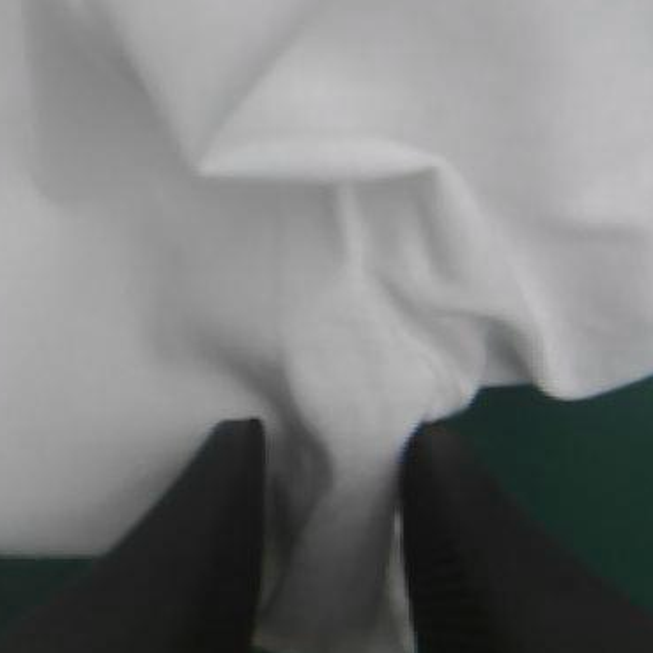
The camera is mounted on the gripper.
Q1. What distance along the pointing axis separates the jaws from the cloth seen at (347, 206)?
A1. That'd be 0.5 inches.

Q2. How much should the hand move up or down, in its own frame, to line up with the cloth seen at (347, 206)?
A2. Move the gripper 1.4 inches up.

